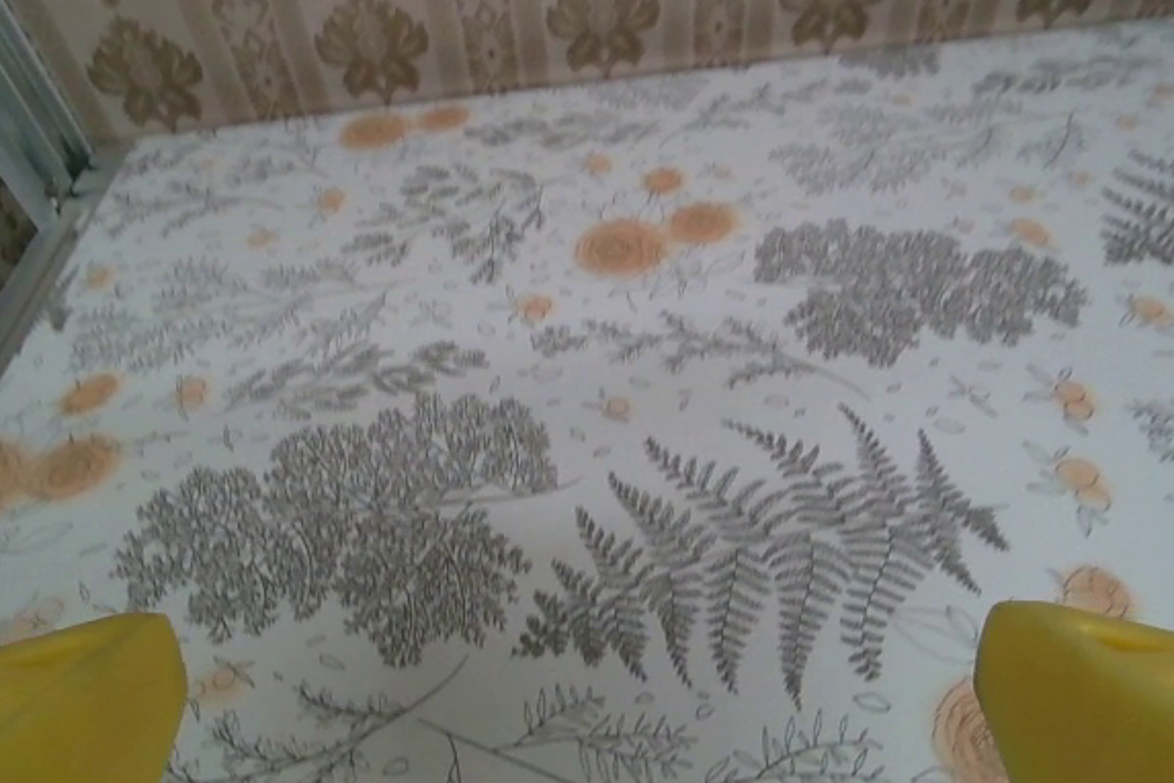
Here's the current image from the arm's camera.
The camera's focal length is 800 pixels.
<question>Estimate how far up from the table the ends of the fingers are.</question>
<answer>approximately 14.4 centimeters</answer>
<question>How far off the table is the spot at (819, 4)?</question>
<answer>approximately 1.6 centimeters</answer>
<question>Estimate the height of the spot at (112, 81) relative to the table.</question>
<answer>approximately 2.2 centimeters</answer>
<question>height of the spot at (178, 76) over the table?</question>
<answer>approximately 2.0 centimeters</answer>
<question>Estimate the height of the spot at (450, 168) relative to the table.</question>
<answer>approximately 0.0 centimeters</answer>
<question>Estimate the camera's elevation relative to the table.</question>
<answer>approximately 23.5 centimeters</answer>
